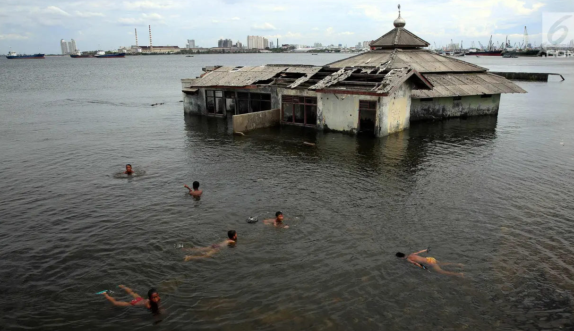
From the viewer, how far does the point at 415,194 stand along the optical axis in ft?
67.4

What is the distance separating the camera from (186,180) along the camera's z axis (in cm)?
2288

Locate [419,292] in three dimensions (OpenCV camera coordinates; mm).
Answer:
(4275, 4092, 12666)

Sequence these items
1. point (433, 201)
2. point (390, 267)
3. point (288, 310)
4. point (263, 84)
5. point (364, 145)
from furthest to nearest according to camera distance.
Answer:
1. point (263, 84)
2. point (364, 145)
3. point (433, 201)
4. point (390, 267)
5. point (288, 310)

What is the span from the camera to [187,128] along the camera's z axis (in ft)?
126

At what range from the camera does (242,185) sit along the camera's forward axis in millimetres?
21911

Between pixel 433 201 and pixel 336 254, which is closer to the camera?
pixel 336 254

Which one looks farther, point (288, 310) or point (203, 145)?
point (203, 145)

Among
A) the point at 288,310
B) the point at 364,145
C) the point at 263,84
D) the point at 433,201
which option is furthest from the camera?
the point at 263,84

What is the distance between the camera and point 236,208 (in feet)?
61.8

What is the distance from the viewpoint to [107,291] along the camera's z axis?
12773 millimetres

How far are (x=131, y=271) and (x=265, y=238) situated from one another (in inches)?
202

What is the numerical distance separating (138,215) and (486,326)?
14.6m

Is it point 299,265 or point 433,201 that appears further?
point 433,201

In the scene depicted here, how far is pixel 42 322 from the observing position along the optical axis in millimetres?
11470

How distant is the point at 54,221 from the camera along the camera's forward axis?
701 inches

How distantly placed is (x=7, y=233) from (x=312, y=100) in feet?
85.9

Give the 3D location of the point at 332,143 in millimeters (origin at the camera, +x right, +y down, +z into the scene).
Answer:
(3652, -1770, 31320)

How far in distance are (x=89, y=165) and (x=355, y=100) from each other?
68.3 ft

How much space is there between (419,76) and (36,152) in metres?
31.2

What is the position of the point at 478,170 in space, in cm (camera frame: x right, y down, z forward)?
(1185, 29, 2435)

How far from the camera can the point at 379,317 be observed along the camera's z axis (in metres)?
11.6

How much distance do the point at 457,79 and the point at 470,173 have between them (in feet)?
71.9
